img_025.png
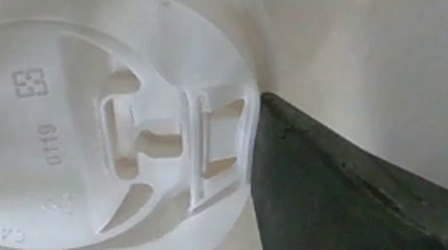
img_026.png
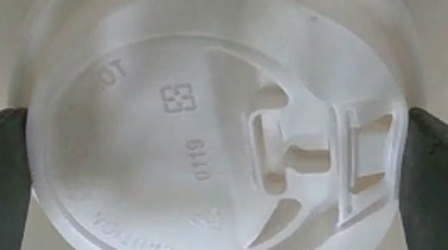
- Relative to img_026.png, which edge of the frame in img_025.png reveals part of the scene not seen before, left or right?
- Right.
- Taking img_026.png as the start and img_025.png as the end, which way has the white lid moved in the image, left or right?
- Left.
